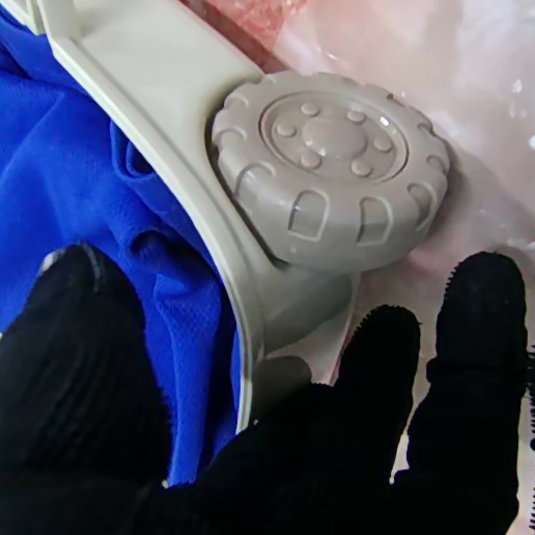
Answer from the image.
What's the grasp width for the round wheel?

5.2 cm

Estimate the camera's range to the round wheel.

12.3 cm

